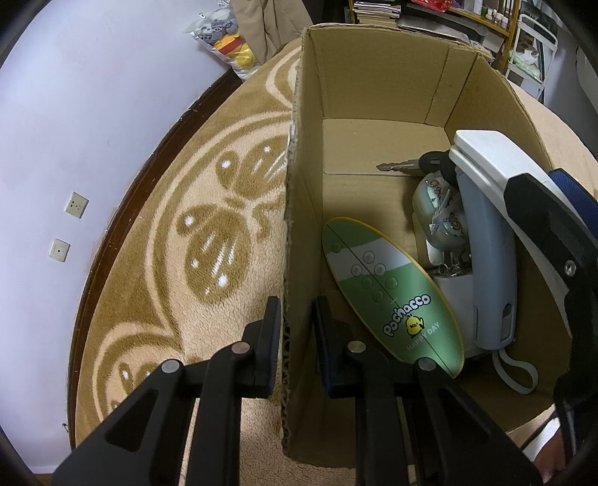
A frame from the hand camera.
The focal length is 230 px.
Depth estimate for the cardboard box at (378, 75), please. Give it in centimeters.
Approximately 14.5 centimeters.

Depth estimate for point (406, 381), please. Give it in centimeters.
Approximately 6.3 centimeters.

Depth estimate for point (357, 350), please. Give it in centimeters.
Approximately 7.5 centimeters.

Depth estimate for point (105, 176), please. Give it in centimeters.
Approximately 67.3 centimeters.

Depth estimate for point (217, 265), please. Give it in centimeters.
Approximately 20.5 centimeters.

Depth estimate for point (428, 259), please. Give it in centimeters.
Approximately 14.0 centimeters.

